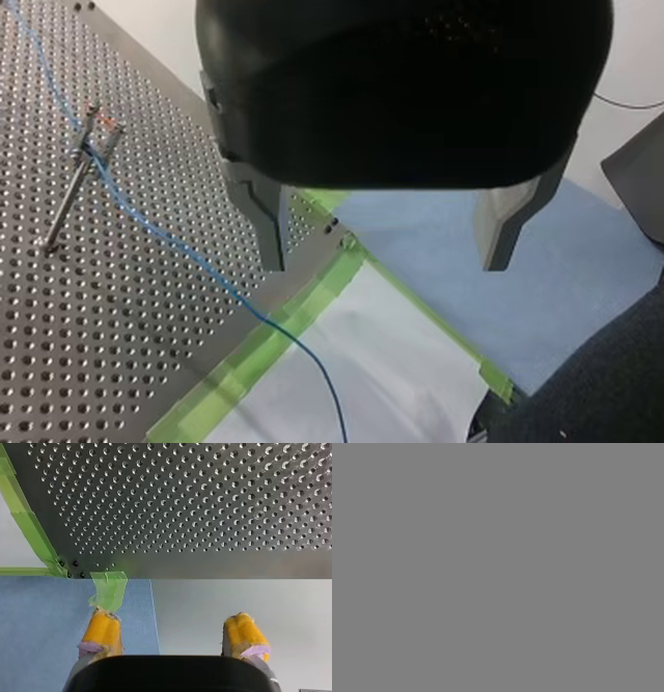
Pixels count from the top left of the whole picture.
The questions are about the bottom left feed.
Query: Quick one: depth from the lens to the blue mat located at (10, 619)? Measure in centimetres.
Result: roughly 78.0cm
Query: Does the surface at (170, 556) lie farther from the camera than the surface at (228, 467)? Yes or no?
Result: yes
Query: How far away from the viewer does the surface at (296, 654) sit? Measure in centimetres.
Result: roughly 87.2cm
